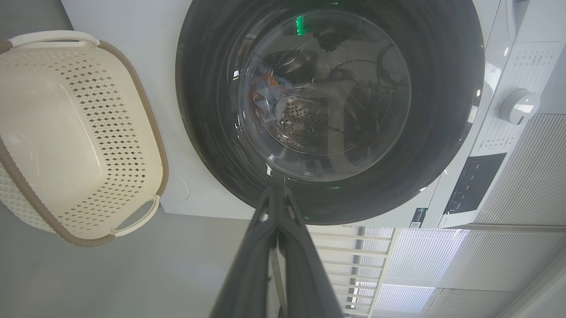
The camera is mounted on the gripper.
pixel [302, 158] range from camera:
43.0 cm
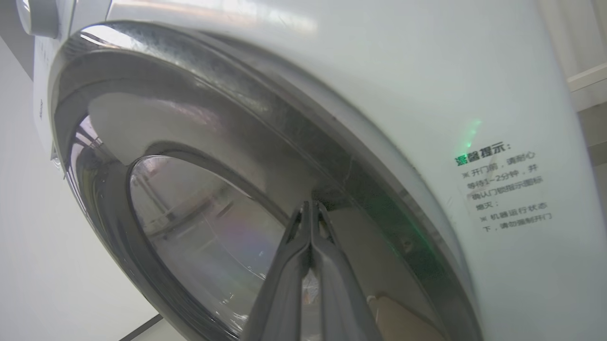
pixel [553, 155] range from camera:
6.9 cm
